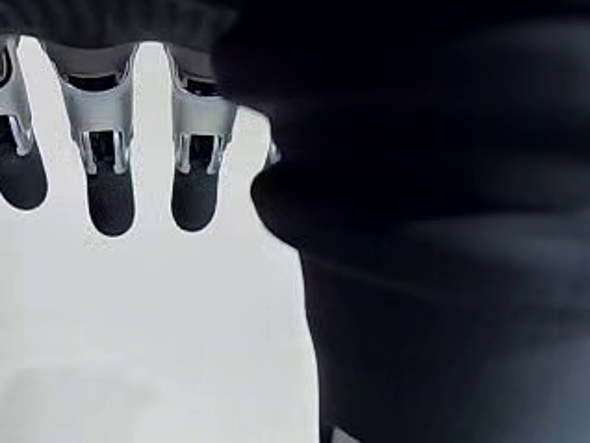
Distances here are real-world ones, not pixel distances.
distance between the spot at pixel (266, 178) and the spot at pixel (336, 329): 0.8 inches
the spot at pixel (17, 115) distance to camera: 5.5 inches
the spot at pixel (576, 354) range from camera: 2.2 inches
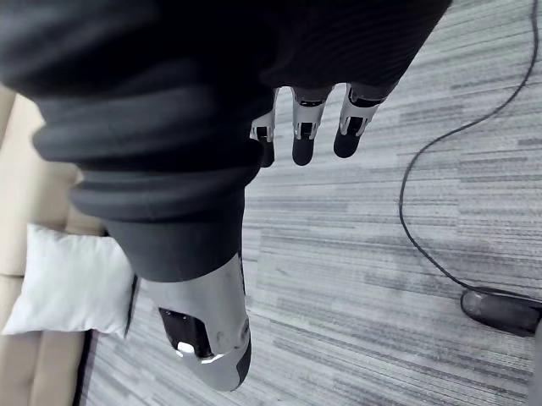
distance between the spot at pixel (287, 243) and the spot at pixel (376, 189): 10.8 inches
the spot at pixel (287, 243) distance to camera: 28.6 inches
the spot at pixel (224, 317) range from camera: 3.0 inches
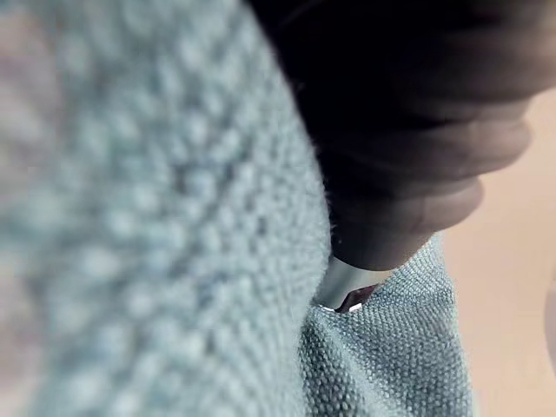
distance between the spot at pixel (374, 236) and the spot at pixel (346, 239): 0.3 inches
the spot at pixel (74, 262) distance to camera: 1.3 inches
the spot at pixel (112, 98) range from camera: 1.3 inches
